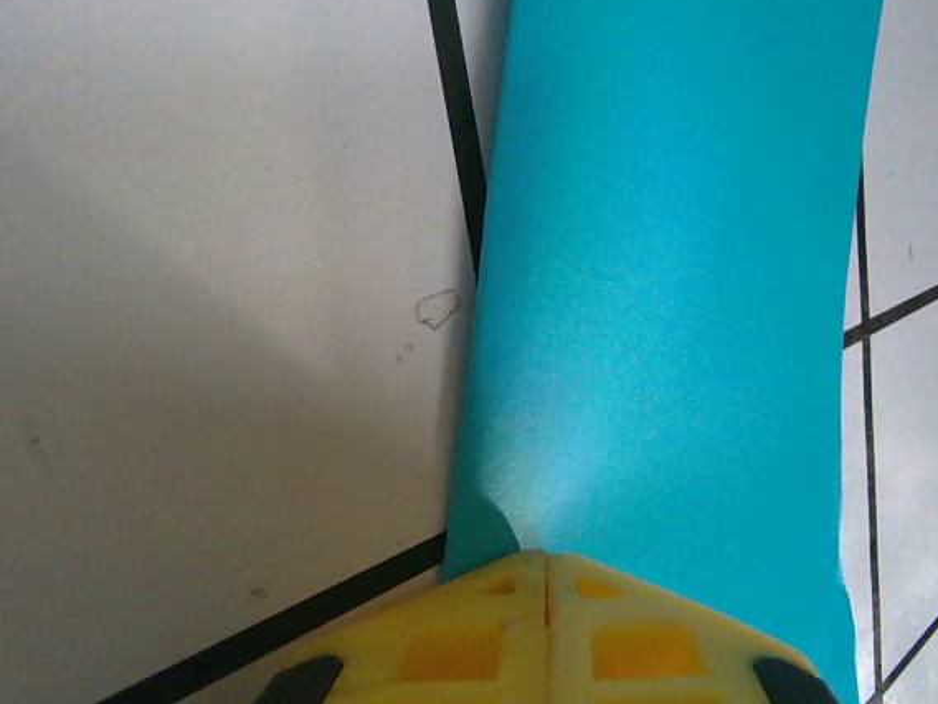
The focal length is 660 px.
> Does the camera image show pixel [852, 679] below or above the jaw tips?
Below
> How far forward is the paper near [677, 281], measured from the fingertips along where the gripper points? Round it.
About 3 cm
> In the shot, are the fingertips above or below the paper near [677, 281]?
Below
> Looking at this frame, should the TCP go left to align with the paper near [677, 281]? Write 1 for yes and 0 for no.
0
